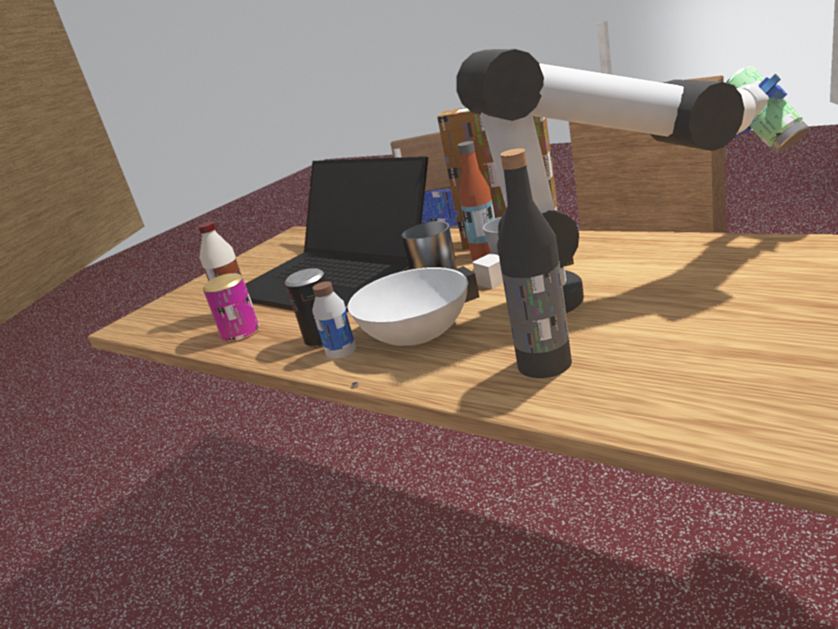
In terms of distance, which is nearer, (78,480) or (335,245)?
(335,245)

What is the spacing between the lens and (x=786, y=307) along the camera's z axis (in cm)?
93.2

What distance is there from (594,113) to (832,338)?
429mm

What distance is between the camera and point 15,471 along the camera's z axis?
2644 millimetres

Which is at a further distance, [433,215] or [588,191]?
[433,215]

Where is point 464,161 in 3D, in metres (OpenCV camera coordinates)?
(0.086, -0.289, 1.257)

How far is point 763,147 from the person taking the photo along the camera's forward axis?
4.376 meters

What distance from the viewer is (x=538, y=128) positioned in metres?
1.252

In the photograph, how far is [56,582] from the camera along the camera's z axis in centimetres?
200.0

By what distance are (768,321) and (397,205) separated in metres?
0.758

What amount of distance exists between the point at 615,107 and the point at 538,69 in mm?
122

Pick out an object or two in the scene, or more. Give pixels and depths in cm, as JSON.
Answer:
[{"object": "cube", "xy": [488, 271], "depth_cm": 118.6}, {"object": "bottle", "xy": [531, 278], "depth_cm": 83.7}]

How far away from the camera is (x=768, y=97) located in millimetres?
1034

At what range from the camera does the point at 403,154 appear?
2.652 m

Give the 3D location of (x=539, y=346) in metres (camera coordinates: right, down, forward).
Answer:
(0.160, 0.042, 0.878)

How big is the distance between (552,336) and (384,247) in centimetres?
62.8

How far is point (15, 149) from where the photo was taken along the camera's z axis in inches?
186.61

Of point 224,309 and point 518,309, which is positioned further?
point 224,309
